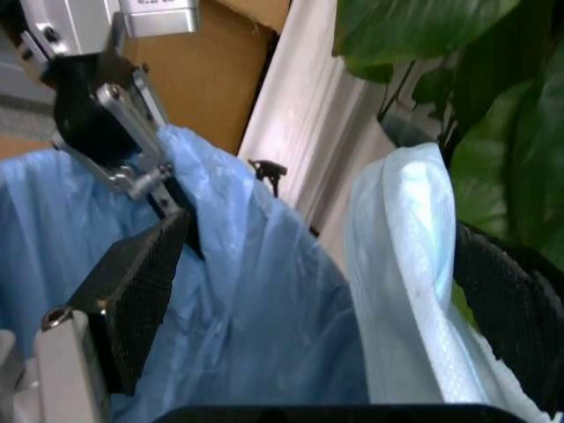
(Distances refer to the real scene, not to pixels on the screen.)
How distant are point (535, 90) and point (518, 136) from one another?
3.4 centimetres

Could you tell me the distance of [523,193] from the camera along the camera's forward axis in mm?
275

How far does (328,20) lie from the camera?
2.086 ft

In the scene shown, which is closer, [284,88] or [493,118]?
[493,118]

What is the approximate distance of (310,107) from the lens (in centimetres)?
69.2

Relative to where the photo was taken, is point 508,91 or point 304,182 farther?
point 304,182

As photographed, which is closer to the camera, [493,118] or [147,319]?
[147,319]

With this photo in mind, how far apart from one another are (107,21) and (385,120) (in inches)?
19.33

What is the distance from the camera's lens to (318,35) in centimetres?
65.3

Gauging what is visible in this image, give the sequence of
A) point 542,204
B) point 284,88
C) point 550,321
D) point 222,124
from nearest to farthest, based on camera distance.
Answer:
1. point 550,321
2. point 542,204
3. point 284,88
4. point 222,124

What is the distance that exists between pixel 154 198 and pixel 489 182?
333 millimetres

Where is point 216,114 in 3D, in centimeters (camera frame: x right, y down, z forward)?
(-19.2, -22.7, 86.9)

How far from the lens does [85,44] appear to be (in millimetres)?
196

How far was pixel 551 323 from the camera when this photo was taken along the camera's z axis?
0.228 feet

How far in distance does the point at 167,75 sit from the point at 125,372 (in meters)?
0.799

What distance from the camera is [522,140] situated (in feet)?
0.907

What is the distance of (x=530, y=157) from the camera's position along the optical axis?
0.272 metres

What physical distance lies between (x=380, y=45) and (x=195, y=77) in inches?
25.53

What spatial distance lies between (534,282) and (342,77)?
634 mm

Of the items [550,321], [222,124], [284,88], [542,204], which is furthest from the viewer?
[222,124]

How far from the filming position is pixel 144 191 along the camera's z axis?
226mm

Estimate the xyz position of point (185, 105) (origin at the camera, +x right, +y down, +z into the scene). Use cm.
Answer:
(-27.1, -23.3, 81.9)

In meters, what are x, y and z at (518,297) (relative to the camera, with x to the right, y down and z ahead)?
(0.068, 0.018, 0.079)
